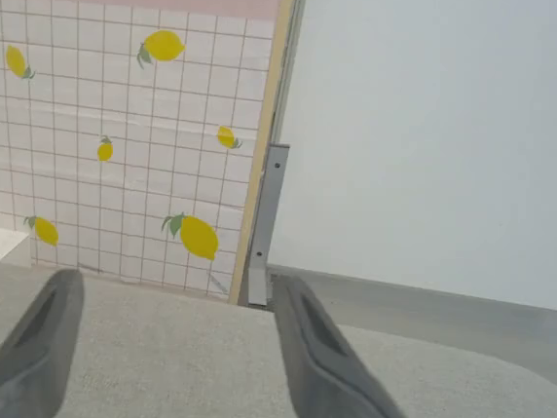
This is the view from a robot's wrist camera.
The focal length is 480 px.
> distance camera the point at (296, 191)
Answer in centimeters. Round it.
110 centimeters.
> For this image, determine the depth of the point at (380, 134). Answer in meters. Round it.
Looks like 1.06 meters.
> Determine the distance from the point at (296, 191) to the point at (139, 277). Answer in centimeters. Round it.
Straight line: 39 centimeters.
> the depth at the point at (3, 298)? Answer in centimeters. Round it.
Estimated at 39 centimeters.
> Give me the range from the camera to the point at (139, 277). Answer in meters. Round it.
It's roughly 0.97 meters from the lens.
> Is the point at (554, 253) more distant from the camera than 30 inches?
yes
